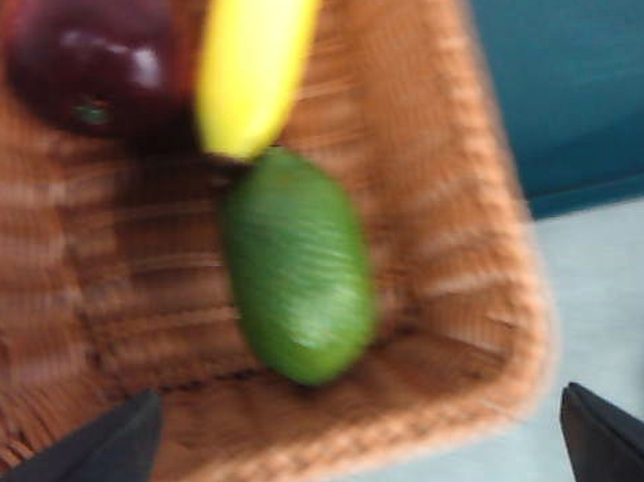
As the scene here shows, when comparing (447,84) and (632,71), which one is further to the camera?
(632,71)

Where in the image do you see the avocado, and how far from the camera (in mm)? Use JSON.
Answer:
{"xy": [298, 268], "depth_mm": 210}

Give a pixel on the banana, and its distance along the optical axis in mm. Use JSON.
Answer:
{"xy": [257, 31], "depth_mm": 239}

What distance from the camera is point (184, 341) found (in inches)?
9.90

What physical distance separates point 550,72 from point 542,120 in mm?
28

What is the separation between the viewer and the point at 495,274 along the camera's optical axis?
0.228m

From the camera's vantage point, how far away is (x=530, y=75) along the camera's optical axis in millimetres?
316

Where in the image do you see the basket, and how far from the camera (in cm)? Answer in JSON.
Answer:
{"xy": [488, 268], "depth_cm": 23.0}

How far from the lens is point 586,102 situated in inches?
12.55

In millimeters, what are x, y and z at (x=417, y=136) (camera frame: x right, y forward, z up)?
(40, 256, 44)

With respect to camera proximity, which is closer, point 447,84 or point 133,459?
point 133,459

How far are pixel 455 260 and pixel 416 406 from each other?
2.55 inches

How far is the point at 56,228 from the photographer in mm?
247

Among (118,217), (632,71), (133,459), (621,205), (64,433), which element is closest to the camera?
(133,459)

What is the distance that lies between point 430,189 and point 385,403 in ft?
0.296

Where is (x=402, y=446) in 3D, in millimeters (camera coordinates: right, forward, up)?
(27, 203, -69)

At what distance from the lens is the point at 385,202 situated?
0.905ft

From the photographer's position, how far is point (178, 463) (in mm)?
196

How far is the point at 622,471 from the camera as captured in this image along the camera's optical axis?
0.305ft
